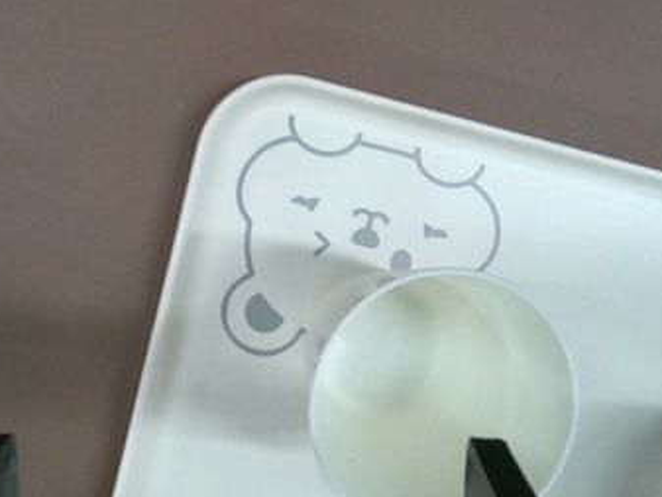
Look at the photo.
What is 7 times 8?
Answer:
7 times 8 is 56.
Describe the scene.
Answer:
A white tray with rounded corners rests on a plain brown surface. A pale, round cup stands on it, partly covering a simple cartoon animal face that appears upside down. Dark gripper tips show at the bottom of the view.
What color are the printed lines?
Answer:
The printed lines are grey.
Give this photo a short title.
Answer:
Cup on a Cartoon Tray
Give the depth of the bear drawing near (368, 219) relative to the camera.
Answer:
11.4 in.
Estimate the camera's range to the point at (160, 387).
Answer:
11.0 in.
